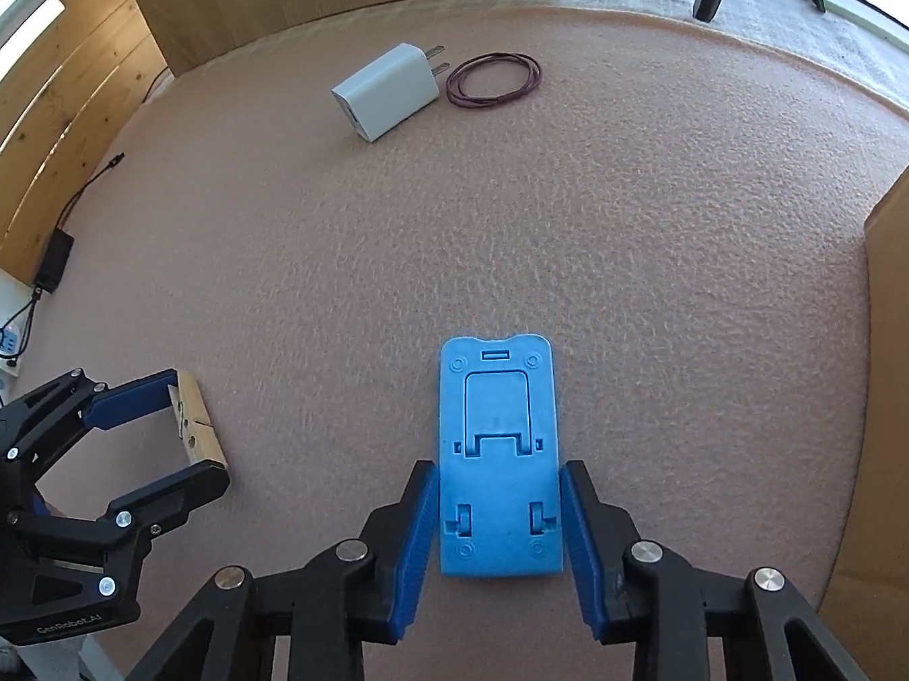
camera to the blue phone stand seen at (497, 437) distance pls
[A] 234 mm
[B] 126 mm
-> B
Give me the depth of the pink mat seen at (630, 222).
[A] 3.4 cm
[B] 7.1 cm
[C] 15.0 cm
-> C
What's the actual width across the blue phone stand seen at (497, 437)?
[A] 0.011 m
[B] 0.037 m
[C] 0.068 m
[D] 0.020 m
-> B
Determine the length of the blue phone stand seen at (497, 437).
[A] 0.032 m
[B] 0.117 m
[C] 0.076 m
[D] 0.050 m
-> C
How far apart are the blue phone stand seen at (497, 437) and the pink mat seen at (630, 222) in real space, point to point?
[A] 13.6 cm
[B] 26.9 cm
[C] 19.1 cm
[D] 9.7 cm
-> D
